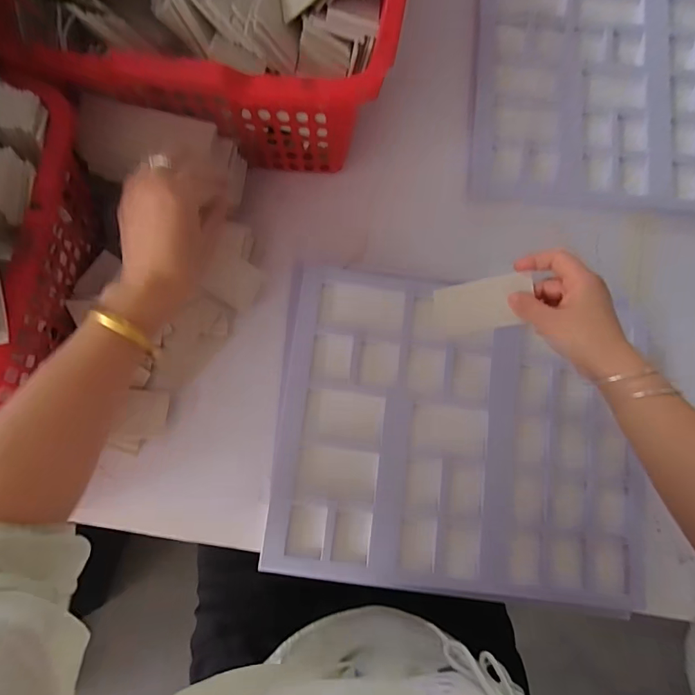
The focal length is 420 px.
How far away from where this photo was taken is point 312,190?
58.9 cm

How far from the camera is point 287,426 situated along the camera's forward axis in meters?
0.471

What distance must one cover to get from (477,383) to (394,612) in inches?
10.84

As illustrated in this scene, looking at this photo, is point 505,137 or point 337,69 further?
point 505,137

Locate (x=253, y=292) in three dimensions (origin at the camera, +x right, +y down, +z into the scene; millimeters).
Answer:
(-114, -63, 529)

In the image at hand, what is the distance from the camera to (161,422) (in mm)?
479

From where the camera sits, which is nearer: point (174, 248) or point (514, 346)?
point (174, 248)

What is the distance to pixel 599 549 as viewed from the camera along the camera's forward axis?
0.453 metres

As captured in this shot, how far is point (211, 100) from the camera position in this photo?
45.9 cm

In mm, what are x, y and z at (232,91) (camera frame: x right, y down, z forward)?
(-103, -226, 413)

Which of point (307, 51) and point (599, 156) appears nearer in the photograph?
point (307, 51)

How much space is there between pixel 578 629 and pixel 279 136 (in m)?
1.264

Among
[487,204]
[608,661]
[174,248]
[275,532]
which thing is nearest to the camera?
[174,248]

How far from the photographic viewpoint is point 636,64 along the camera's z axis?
2.086 ft

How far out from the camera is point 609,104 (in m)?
0.619

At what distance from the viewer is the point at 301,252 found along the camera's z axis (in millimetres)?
554

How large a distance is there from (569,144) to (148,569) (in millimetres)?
1359

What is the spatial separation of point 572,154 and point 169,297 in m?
0.555

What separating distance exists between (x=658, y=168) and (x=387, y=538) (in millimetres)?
604

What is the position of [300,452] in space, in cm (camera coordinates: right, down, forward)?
(-5.2, 12.1, 46.3)

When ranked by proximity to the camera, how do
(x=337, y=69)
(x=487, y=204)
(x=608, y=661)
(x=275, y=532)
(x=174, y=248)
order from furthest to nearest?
(x=608, y=661), (x=487, y=204), (x=337, y=69), (x=275, y=532), (x=174, y=248)

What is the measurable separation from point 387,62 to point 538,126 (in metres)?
0.287

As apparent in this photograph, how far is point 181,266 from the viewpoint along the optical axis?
13.74 inches
